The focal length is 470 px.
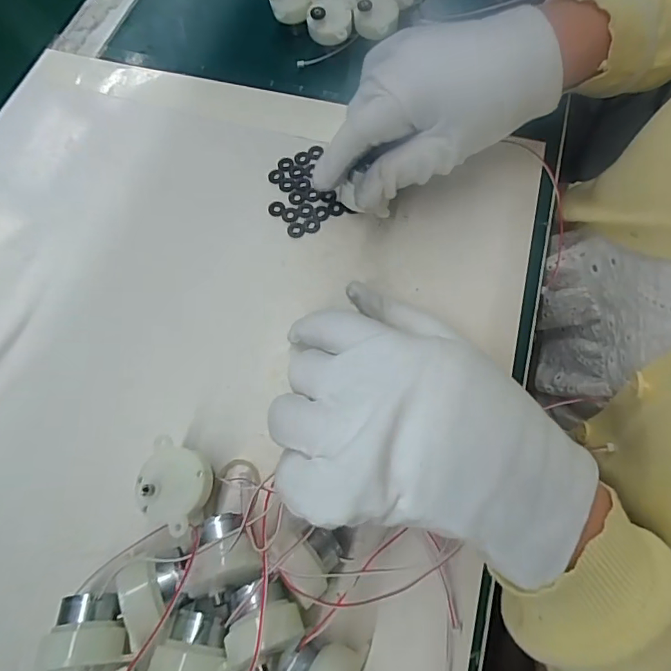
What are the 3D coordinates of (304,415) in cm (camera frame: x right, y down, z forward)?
(-1.2, 3.3, 20.9)

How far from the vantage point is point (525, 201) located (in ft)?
0.930

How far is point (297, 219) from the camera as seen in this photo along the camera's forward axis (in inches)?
11.63

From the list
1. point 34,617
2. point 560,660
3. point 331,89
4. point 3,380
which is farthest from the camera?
point 331,89

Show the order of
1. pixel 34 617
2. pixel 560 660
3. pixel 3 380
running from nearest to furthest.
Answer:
pixel 560 660 < pixel 34 617 < pixel 3 380

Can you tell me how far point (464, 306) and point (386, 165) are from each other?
9.2 centimetres

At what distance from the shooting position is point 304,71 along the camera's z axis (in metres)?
0.328

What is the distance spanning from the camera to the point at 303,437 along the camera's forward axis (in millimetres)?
204

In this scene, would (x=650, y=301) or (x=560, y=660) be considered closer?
(x=560, y=660)

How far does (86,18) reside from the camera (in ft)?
1.186

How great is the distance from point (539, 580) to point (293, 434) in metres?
0.110

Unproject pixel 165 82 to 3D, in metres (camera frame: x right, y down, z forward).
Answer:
(-0.125, -0.189, 0.339)

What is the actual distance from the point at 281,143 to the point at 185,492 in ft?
0.725

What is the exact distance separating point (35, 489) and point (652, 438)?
0.301m

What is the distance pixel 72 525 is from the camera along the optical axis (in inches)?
10.08

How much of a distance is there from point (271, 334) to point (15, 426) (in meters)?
0.145

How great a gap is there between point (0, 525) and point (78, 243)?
0.157 m

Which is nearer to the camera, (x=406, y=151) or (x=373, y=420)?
(x=373, y=420)

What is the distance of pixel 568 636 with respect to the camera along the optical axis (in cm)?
18.9

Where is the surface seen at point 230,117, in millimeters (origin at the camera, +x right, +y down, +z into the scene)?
(-74, -157, 326)

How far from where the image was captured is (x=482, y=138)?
0.244m

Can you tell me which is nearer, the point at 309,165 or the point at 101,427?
the point at 101,427

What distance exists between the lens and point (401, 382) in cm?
19.5
